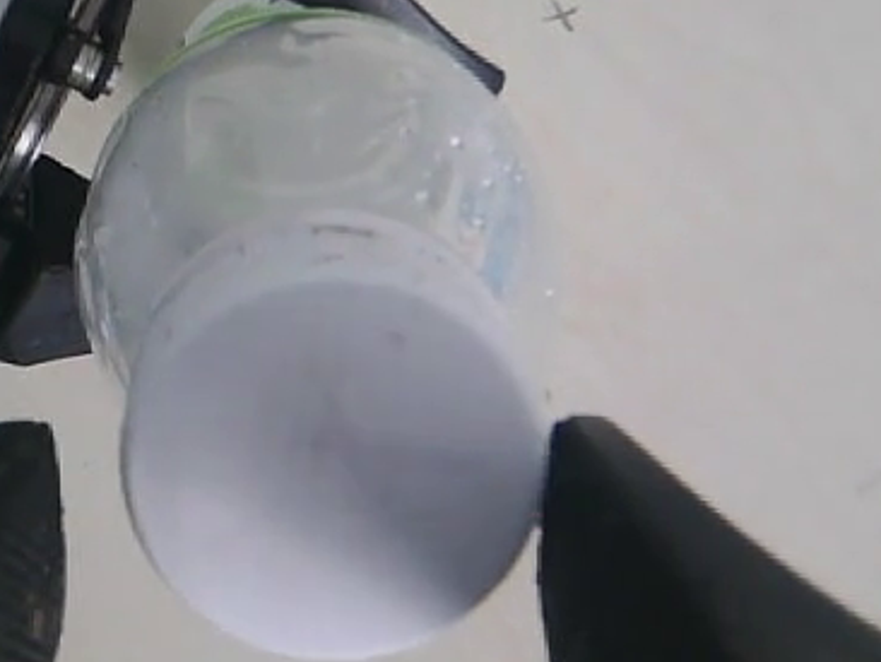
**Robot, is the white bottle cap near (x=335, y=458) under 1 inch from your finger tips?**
yes

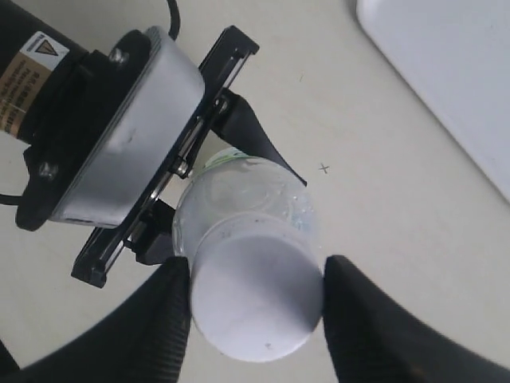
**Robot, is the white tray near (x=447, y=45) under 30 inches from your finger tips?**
yes

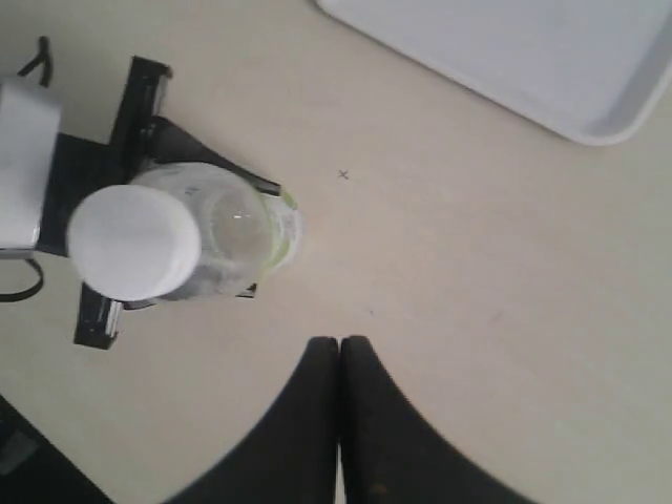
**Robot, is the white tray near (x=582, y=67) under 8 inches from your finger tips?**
no

